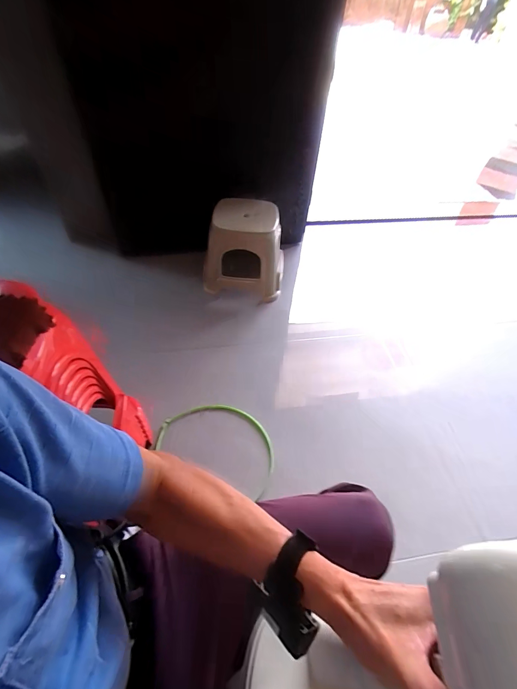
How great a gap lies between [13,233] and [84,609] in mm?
1905

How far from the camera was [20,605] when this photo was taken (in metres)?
0.208

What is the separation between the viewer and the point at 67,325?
614mm

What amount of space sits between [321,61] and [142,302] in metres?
1.259

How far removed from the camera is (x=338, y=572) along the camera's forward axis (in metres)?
0.305

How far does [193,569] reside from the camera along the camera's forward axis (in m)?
0.430

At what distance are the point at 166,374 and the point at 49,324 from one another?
32.85 inches

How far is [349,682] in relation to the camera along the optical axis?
1.050 ft

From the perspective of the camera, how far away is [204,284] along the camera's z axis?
1453 mm

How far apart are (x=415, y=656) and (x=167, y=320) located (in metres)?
1.513

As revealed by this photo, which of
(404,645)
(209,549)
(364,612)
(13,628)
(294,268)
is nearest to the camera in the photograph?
(13,628)

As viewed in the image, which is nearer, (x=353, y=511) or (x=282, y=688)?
(x=282, y=688)

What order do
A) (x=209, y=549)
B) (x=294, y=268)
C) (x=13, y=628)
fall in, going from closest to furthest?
(x=13, y=628) → (x=209, y=549) → (x=294, y=268)

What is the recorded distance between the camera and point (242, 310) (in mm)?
1441

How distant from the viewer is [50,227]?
1.682 meters

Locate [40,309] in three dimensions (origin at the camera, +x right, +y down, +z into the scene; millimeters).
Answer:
(-340, -55, 531)

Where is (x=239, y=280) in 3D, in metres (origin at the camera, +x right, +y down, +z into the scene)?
(-0.076, -0.257, 1.378)

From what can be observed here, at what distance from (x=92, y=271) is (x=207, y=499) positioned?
5.235 ft

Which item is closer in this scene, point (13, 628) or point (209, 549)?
point (13, 628)

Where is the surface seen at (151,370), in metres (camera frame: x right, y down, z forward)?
(-0.423, 0.102, 1.348)

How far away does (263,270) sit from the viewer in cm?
133.7

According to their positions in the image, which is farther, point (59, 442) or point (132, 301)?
point (132, 301)

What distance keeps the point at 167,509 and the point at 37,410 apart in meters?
0.174
